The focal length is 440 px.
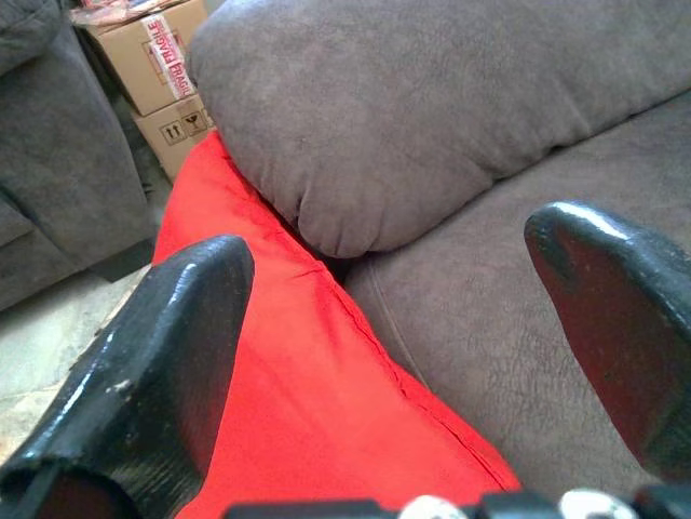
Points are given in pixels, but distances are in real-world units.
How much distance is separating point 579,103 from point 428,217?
0.526 feet

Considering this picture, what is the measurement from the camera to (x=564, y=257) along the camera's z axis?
0.090 meters

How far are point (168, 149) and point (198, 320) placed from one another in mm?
1077

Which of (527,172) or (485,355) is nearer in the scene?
(485,355)

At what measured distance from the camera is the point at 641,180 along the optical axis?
0.317 metres

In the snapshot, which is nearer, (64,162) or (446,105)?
(446,105)

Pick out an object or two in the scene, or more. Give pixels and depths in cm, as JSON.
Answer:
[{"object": "red cloth", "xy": [314, 390], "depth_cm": 22.8}]

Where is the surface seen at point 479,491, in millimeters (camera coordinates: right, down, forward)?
(62, 108, 196)

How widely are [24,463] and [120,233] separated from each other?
0.949m

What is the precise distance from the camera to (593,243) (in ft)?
0.260

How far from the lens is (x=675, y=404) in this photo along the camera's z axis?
0.208 feet

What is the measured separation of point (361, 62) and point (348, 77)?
0.049 ft

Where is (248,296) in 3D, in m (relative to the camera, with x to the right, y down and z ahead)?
(-0.022, 0.010, 0.101)

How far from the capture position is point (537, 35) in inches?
13.08

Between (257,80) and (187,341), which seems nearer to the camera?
(187,341)

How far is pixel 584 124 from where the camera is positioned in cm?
36.1

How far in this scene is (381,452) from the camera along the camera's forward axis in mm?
206

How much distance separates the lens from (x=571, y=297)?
9.0 cm
